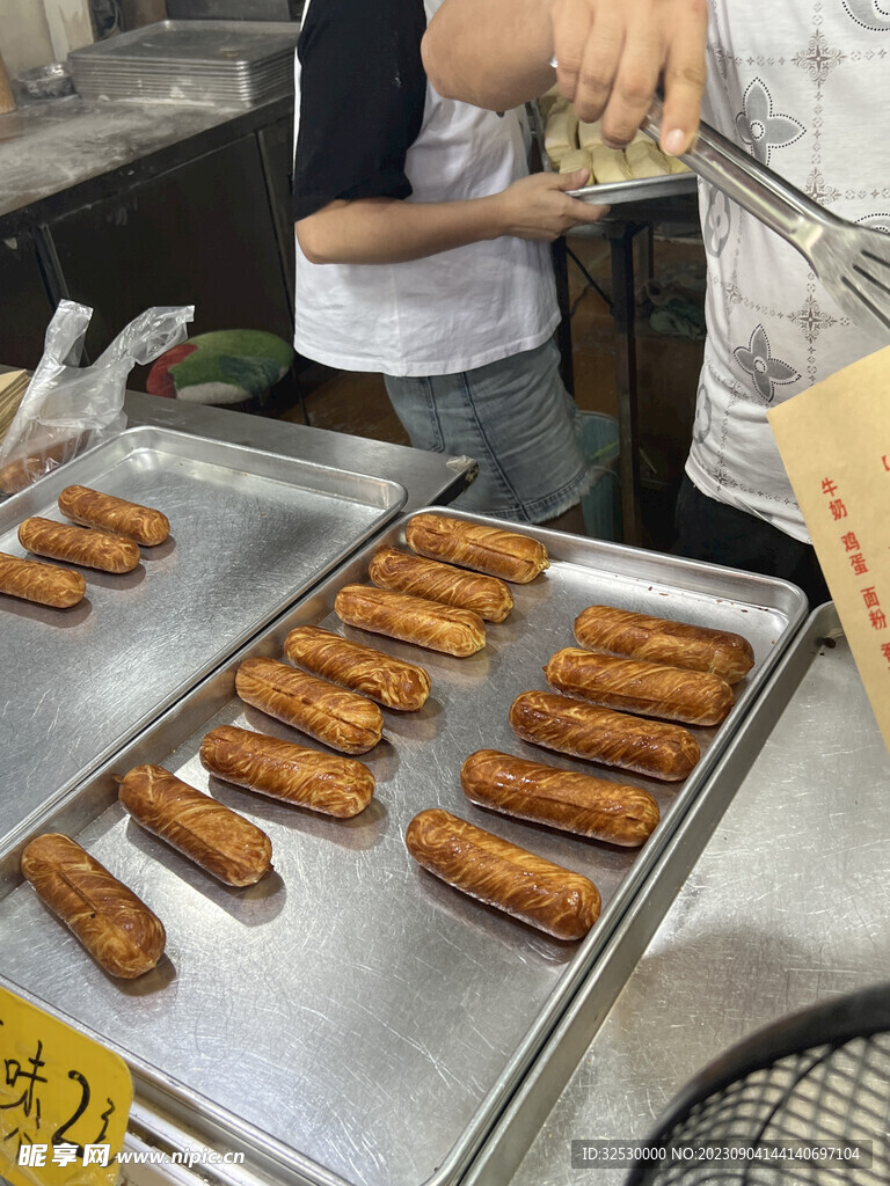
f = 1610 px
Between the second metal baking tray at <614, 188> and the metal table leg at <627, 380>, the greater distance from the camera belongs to the metal table leg.
